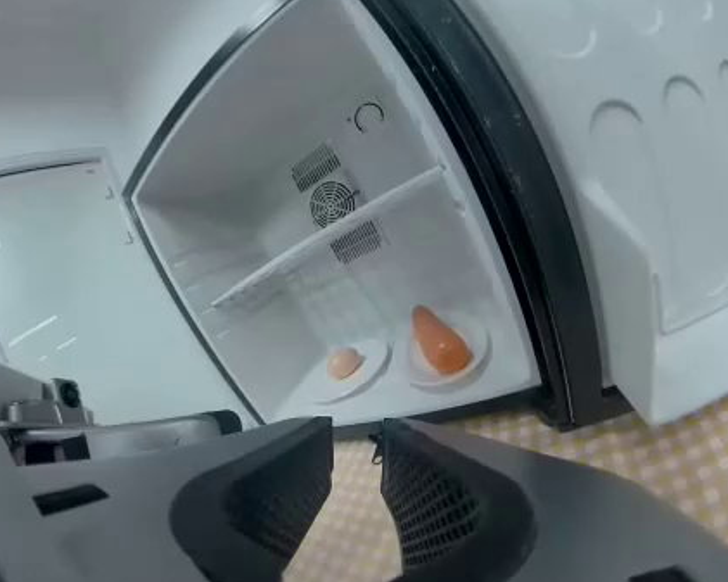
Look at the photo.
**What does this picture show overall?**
A gripper faces a small open fridge that holds an egg-like item and an orange carrot-like item on white plates.

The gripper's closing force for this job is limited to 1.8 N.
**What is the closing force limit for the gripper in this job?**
1.8 N

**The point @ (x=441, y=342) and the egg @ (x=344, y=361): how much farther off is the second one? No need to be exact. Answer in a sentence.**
The extra depth of the egg @ (x=344, y=361) over the point @ (x=441, y=342) is 124 mm.

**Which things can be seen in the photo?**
An open mini fridge with a shelf, two white plates, an egg-shaped item, an orange carrot-shaped item, a checkered cloth and a gripper.

